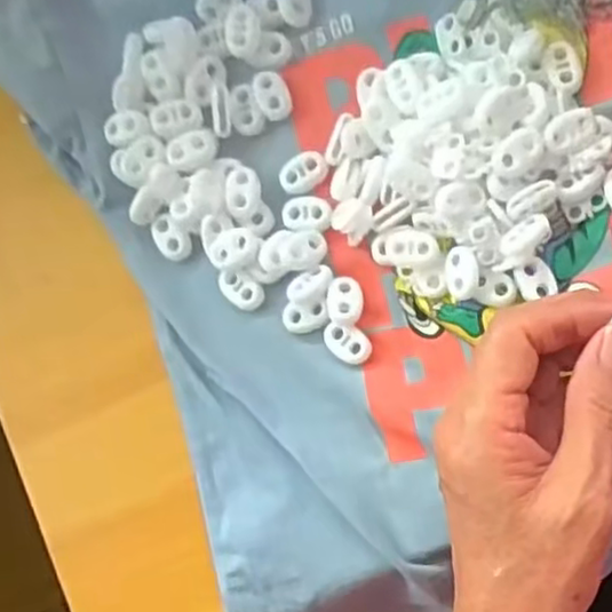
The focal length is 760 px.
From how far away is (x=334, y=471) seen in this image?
0.331 metres

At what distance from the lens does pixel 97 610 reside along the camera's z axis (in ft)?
1.240

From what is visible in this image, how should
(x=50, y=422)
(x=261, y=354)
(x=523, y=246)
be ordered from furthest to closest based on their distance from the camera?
(x=50, y=422)
(x=261, y=354)
(x=523, y=246)

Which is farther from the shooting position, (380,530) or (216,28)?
(216,28)

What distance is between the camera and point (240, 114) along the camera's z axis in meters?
0.375

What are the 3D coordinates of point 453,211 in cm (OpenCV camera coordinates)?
(6.3, -3.8, 32.0)

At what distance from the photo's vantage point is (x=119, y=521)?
406 mm

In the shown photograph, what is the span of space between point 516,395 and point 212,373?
0.158 meters

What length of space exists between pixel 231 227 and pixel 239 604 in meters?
0.169

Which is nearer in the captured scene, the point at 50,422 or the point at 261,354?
the point at 261,354

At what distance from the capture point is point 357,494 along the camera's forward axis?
327 millimetres

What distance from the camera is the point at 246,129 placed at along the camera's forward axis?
0.375 m

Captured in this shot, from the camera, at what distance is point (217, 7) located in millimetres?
384

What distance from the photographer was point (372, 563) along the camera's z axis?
0.322 m

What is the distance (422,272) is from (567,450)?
0.116 metres

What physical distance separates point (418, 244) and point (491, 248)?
0.031 metres

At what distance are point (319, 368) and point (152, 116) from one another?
13.7cm

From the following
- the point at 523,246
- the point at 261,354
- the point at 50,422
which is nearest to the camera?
the point at 523,246

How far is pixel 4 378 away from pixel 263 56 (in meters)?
0.196

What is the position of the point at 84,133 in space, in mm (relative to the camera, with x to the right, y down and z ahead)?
(-95, -73, 393)

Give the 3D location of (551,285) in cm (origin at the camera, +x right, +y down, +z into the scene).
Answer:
(10.4, -0.9, 31.4)

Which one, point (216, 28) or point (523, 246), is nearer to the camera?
point (523, 246)

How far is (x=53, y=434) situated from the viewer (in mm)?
404
